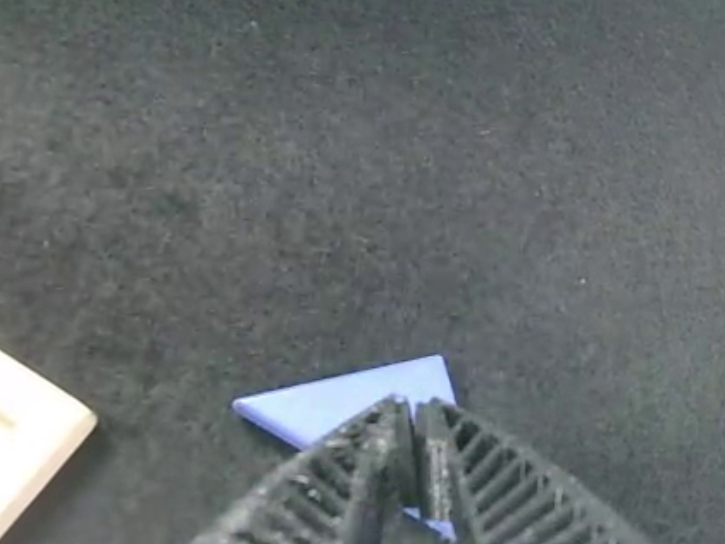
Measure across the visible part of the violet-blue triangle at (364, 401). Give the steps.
Real size ~ 4.4 cm
Edge pixels: (255, 426), (449, 382)
Size in the image = sqrt((449 - 255)**2 + (426 - 382)**2) = 199 px
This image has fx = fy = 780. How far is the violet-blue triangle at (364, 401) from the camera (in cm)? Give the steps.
Depth = focal length * real size / size in the image = 780 * 4.4 / 199 = 17.2 cm
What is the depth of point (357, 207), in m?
0.203
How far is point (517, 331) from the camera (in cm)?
19.9
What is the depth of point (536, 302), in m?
0.204
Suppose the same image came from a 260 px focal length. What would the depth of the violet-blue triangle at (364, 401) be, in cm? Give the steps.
Depth = focal length * real size / size in the image = 260 * 4.4 / 199 = 5.7 cm
